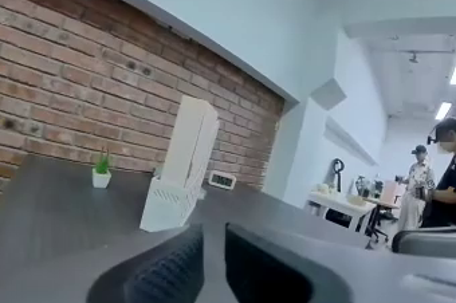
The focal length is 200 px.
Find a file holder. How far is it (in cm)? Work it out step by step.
Location: (183, 165)
Edges: (160, 230), (203, 101)
Span in the image = sqrt((203 - 160)^2 + (230 - 101)^2) = 136 px
Physical span: about 30.6 cm
Depth = focal length * physical span / span in the image = 200 * 30.6 / 136 = 45.0 cm
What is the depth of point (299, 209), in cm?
96.4
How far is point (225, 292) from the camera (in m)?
0.29
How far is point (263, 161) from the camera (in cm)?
144.9
